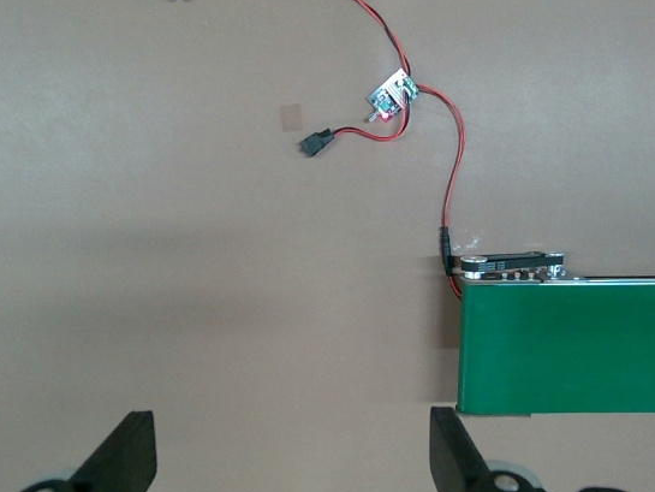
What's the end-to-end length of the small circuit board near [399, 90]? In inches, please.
It's about 2.4 inches long.
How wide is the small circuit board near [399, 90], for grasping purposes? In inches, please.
My estimate is 1.4 inches.
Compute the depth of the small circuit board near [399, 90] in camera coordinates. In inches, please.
The small circuit board near [399, 90] sits about 20.5 inches away.
